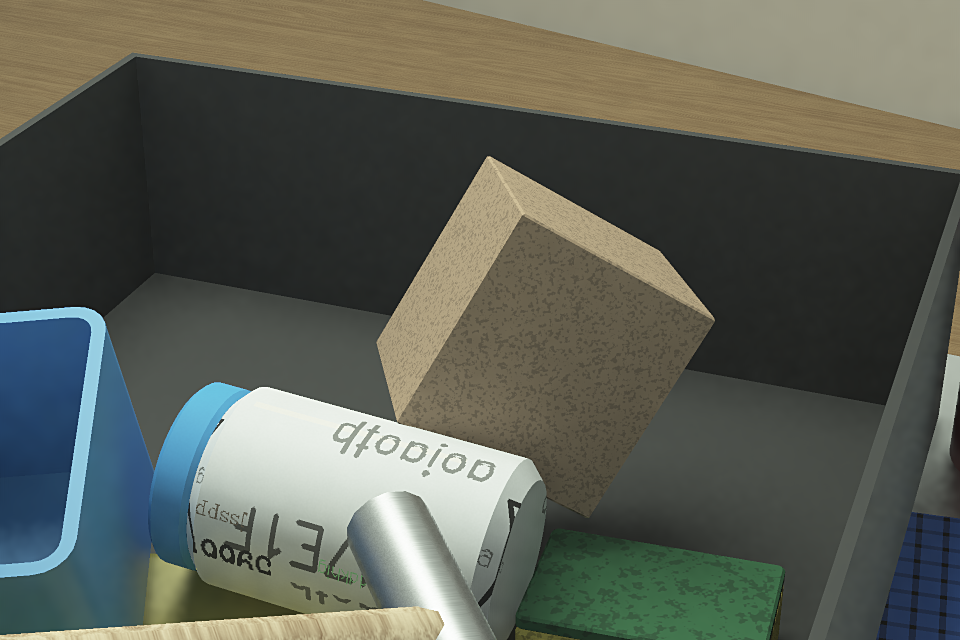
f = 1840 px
**Question:** Now find how far the jar at (301, 487) is from the box at (540, 335). [m]
**Answer:** The straight-line distance between the box at (540, 335) and the jar at (301, 487) is 0.099 metres.

**Question:** Which object has the greater depth, the jar at (301, 487) or the surface at (632, 477)?
**Answer:** Of the jar at (301, 487) and the surface at (632, 477), the camera is farther from the surface at (632, 477).

**Question:** Less than 2 metres from the camera: is that where the surface at (117, 326) is?
**Answer:** yep

**Question:** Nearer to camera: the surface at (892, 315), or the box at (540, 335)?
**Answer:** The surface at (892, 315) and the box at (540, 335) differ in depth, and the closer of them is the box at (540, 335).

**Question:** How much greater is the camera distance to the surface at (839, 409) than to the surface at (689, 553)? [m]
**Answer:** The distance from the camera to the surface at (839, 409) exceeds that to the surface at (689, 553) by 0.151 metres.

